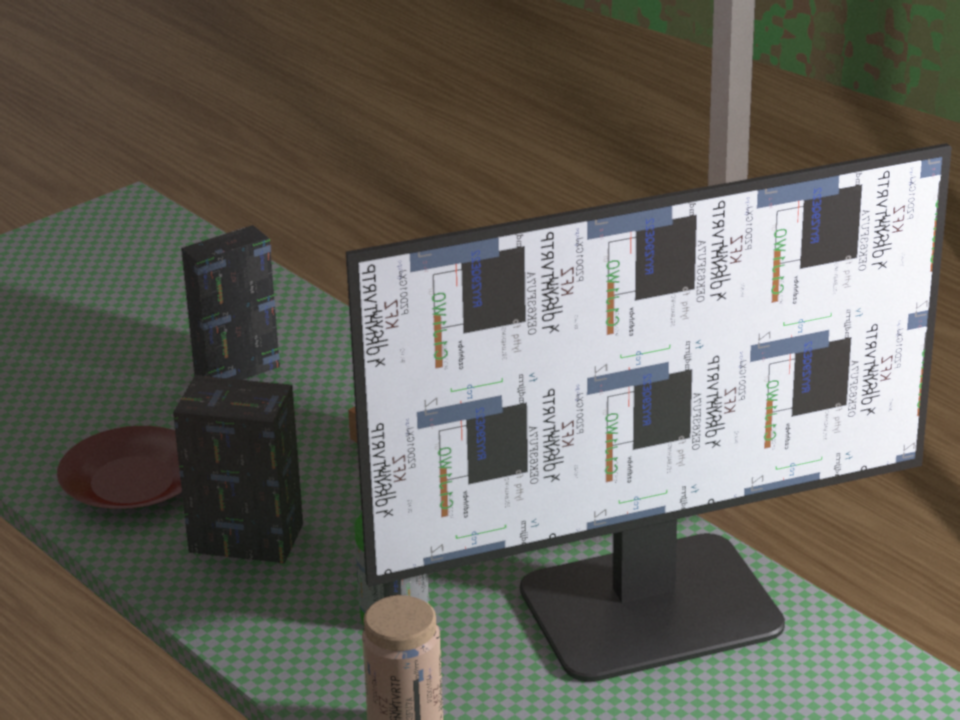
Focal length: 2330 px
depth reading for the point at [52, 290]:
2.8 m
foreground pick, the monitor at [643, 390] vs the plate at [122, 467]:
the monitor
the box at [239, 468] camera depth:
2.2 m
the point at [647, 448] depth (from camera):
2.1 m
